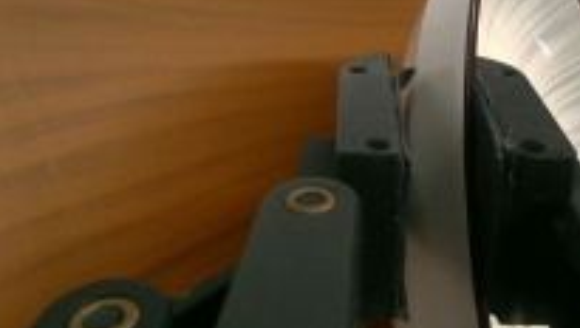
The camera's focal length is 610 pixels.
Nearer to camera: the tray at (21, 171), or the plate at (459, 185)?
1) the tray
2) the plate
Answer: 2
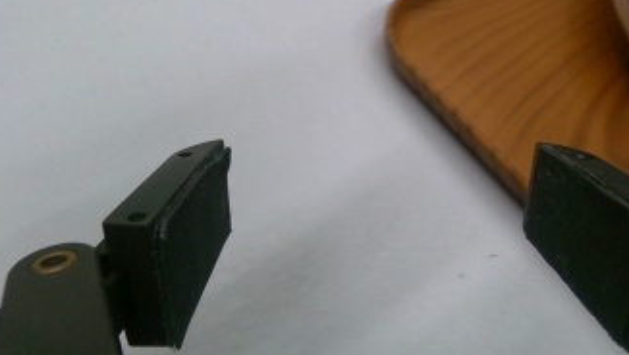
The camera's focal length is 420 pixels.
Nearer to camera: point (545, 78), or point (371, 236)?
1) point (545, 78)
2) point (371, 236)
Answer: 2
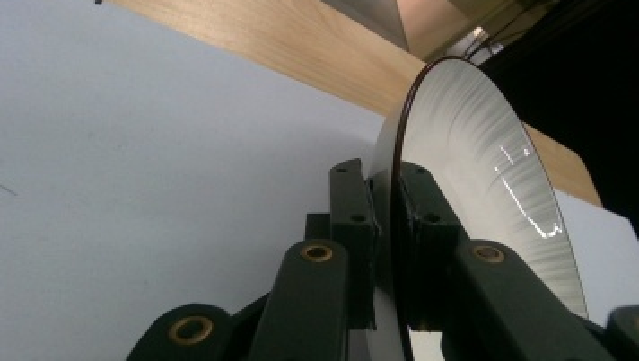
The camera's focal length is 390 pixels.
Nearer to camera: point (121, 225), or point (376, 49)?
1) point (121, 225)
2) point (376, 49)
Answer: 1
